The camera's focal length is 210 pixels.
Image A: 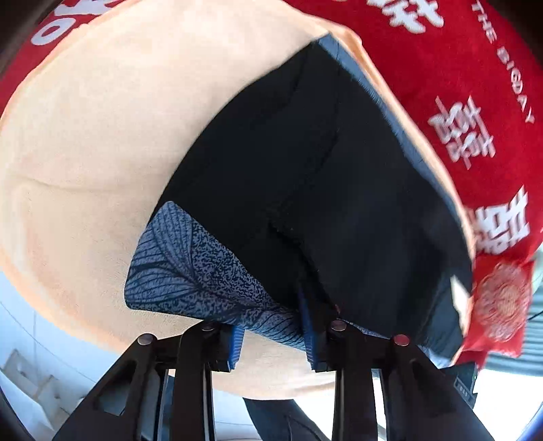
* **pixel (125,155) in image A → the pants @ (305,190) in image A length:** 13cm
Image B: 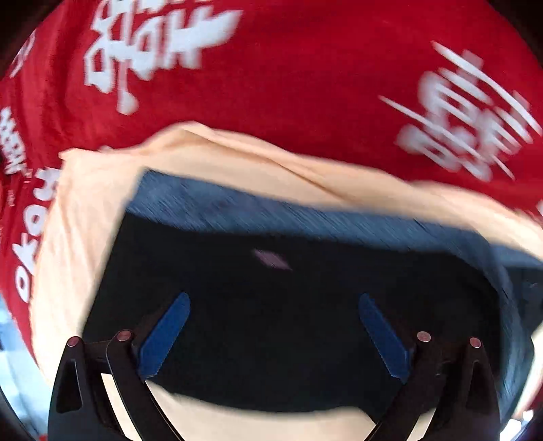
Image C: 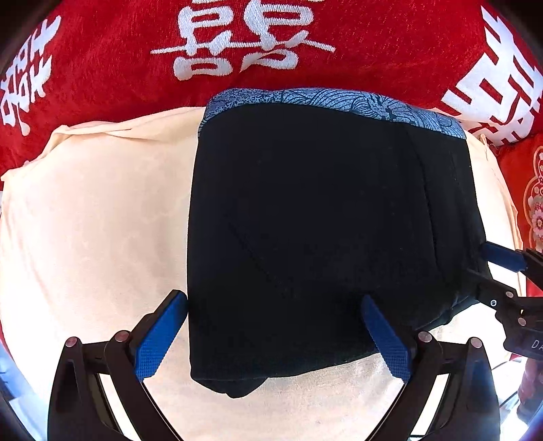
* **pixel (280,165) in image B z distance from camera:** 16cm
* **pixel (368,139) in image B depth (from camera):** 15cm
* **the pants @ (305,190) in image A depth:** 15cm
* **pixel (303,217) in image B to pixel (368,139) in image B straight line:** 8cm
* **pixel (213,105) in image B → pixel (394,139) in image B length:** 15cm
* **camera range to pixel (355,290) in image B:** 14cm
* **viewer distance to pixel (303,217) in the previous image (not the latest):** 15cm
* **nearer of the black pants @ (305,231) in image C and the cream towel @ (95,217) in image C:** the black pants
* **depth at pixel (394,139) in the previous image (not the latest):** 14cm
